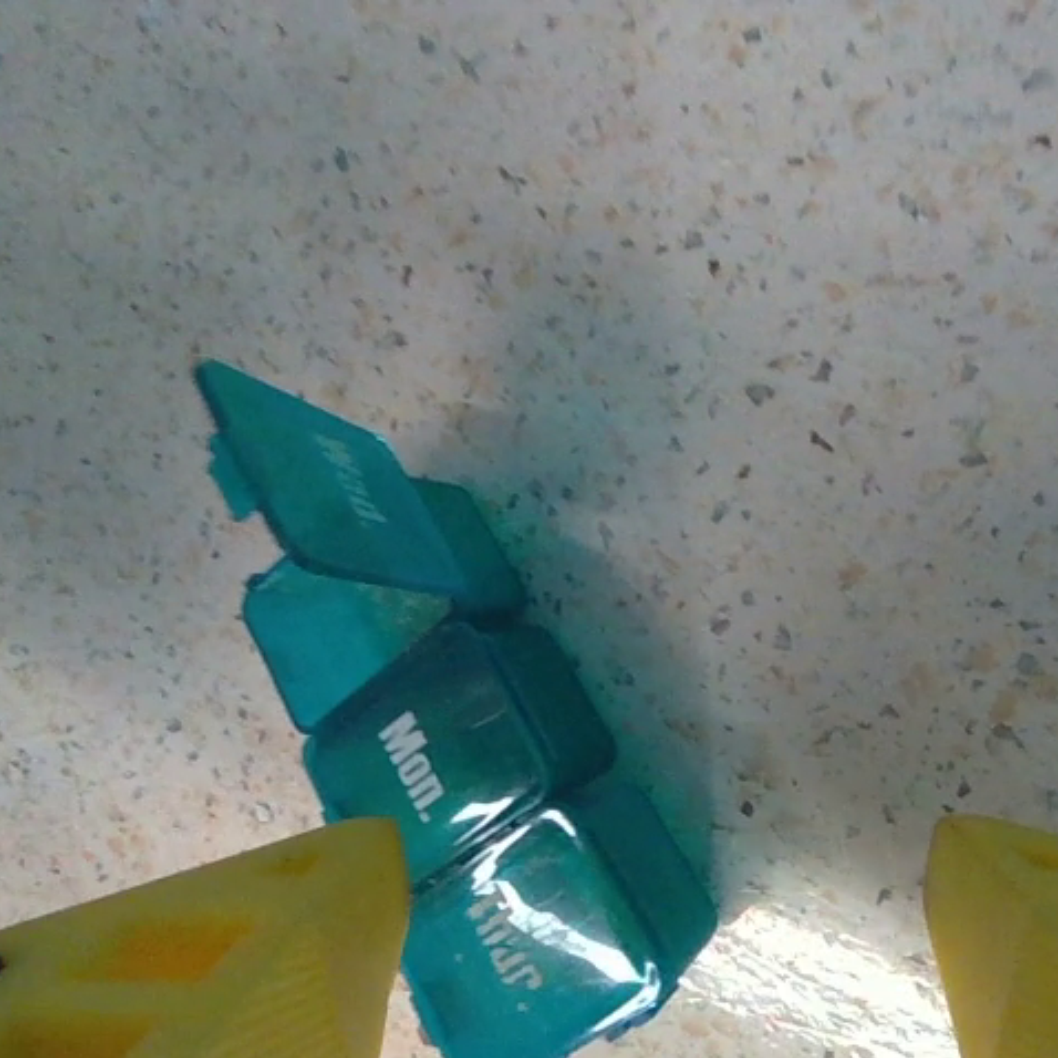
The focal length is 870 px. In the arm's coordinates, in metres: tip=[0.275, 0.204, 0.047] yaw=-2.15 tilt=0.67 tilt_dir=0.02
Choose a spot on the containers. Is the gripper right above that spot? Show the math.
Containers: pixel (461, 775)
Going straight down, the gripper lands at: (766, 794)
Offset right in the image ~ -0.037 m
Offset up in the image ~ 0.005 m
Image right, in the arm's axes = (cos(yaw), sin(yaw)) = (cos(-2.15), sin(-2.15)) = (-0.547, -0.837)
Image up, in the arm's axes = (-sin(yaw), cos(yaw)) = (0.837, -0.547)
Move = offset right * image right + offset up * image up = -0.037 * (-0.547, -0.837) + 0.005 * (0.837, -0.547) = (0.024, 0.028) m
Target = tip + move = (0.275, 0.204) + (0.024, 0.028) = (0.299, 0.232) m
Distance to move = sqrt(0.024**2 + 0.028**2) = 0.037 m
Lined up (within 0.02 m)? 0.037 >= 0.02, so no
